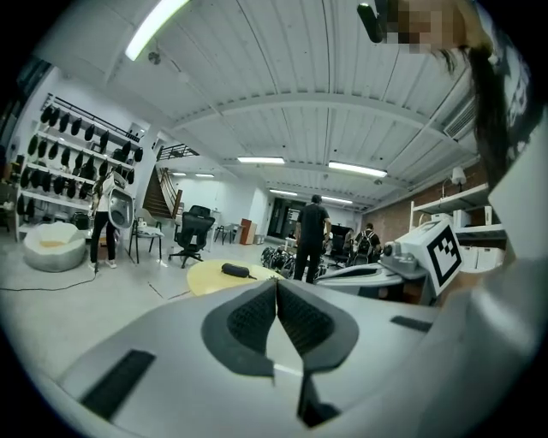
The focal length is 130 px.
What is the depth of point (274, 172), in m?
4.396
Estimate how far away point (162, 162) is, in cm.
501.7
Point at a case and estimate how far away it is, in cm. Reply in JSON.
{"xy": [235, 271], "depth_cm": 67.6}
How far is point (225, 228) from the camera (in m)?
4.054
